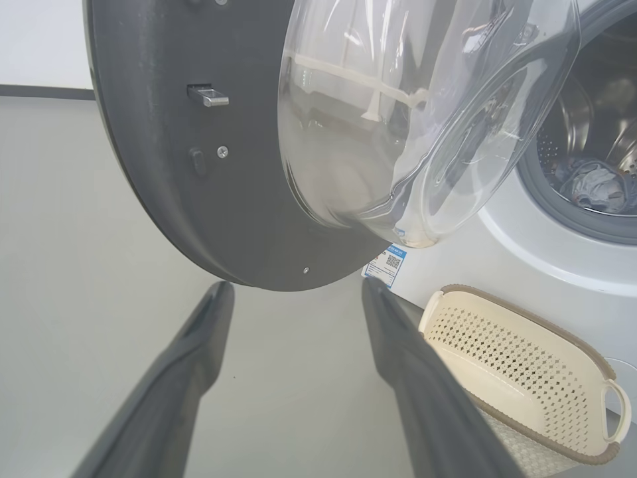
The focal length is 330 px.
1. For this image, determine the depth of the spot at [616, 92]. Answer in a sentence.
I'd estimate 38.7cm.
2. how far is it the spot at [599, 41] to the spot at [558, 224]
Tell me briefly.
roughly 24.4cm
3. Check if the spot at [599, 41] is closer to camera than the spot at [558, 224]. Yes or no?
yes
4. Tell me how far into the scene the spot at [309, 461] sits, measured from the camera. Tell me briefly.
42.8cm or so.
